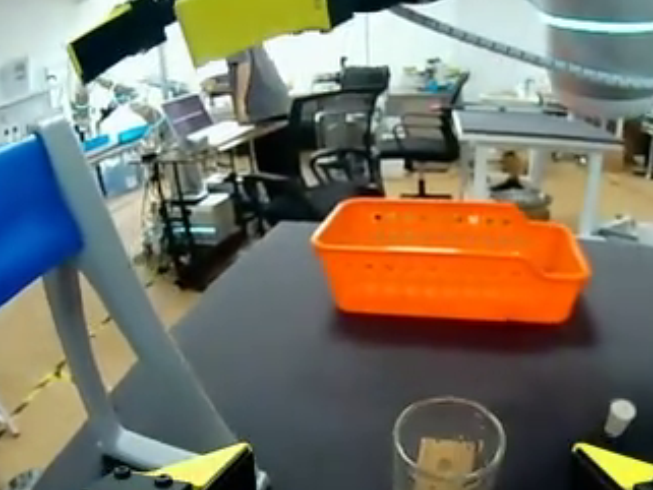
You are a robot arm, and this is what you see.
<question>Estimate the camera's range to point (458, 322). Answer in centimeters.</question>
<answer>44.5cm</answer>
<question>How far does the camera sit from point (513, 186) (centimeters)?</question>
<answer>248.9cm</answer>
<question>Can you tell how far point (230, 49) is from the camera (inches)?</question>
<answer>4.2in</answer>
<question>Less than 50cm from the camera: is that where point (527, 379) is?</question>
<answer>Yes</answer>
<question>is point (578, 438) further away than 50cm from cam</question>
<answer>No</answer>
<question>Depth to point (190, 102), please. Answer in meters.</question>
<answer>2.185m</answer>
